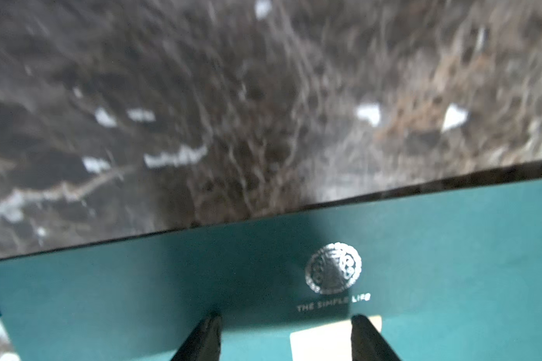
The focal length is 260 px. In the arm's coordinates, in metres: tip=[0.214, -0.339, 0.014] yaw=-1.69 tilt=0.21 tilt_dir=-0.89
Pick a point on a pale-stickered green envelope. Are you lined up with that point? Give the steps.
Pale-stickered green envelope: at (477, 255)
Spot straight below the gripper: (278, 319)
Gap right in the image: about 0.076 m
Gap up in the image: about 0.019 m
Image right, in the arm's axes = (cos(yaw), sin(yaw)) = (cos(-1.69), sin(-1.69)) = (-0.119, -0.993)
Image up, in the arm's axes = (-sin(yaw), cos(yaw)) = (0.993, -0.119)
Move = gap right * image right + gap up * image up = 0.076 * (-0.119, -0.993) + 0.019 * (0.993, -0.119) = (0.010, -0.078) m
New position = tip + move = (0.214, -0.339) + (0.010, -0.078) = (0.224, -0.417) m
Distance to move = sqrt(0.010^2 + (-0.078)^2) = 0.079 m
Lined up (within 0.02 m)? 0.079 >= 0.02, so no
